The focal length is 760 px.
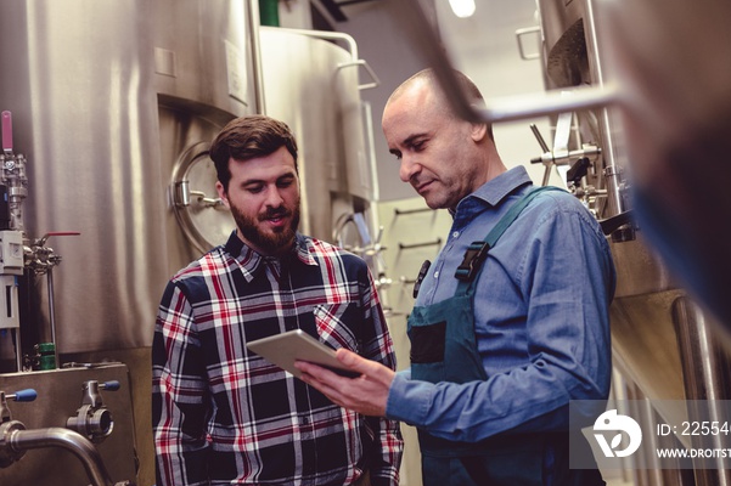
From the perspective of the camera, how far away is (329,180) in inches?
164

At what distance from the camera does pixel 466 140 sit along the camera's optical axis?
4.19ft

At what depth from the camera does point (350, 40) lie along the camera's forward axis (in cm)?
455

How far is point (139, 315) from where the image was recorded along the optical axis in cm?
218

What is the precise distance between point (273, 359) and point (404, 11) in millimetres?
813

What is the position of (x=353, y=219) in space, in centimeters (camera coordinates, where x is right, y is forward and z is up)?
(-7, 441, 14)

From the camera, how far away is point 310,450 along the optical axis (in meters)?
1.43

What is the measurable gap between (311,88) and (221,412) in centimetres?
296

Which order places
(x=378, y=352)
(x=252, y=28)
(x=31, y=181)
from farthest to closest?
(x=252, y=28) → (x=31, y=181) → (x=378, y=352)

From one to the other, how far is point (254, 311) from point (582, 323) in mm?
719

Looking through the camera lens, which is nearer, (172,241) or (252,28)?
(172,241)

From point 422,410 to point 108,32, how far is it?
5.46 feet

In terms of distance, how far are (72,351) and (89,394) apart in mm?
426

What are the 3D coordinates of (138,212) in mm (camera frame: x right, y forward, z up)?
(-664, 2221, 90)

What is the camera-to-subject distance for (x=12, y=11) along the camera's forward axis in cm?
211

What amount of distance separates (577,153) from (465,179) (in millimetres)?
847

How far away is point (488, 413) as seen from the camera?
1013mm

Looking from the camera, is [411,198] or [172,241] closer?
[172,241]

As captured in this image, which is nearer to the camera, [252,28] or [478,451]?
[478,451]

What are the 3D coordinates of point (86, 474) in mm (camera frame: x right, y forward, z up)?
(-570, 1550, -474)

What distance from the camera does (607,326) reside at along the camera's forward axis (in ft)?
3.38

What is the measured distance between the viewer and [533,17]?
5.00m

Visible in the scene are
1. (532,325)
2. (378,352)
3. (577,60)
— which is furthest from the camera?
(577,60)
